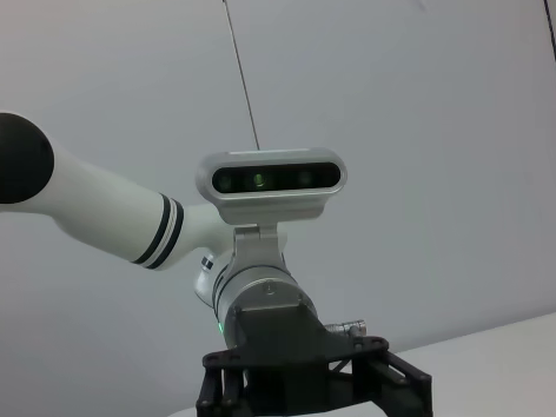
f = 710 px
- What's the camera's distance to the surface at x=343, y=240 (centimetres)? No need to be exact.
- The surface at x=343, y=240 sits about 90 cm away.
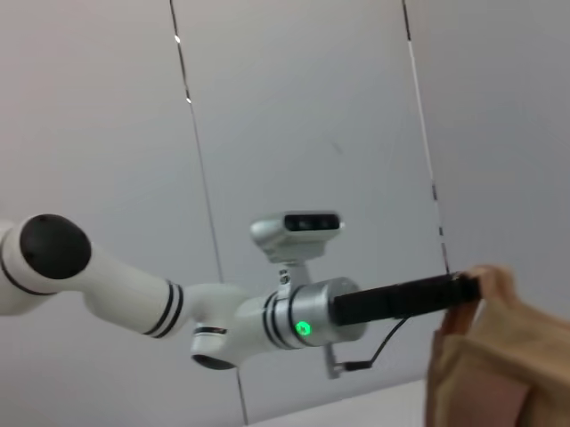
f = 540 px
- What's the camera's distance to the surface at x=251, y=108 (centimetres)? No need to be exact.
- The surface at x=251, y=108 sits about 90 cm away.
